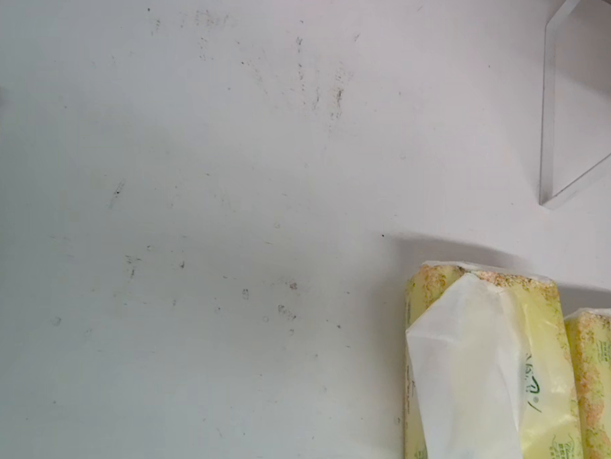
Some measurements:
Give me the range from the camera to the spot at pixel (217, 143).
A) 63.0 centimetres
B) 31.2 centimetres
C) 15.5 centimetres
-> B)
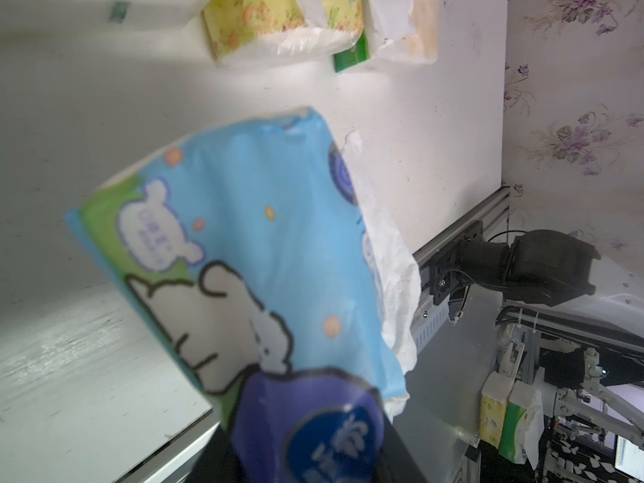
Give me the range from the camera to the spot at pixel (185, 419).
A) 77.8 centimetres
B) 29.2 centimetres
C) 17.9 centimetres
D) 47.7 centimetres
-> C)
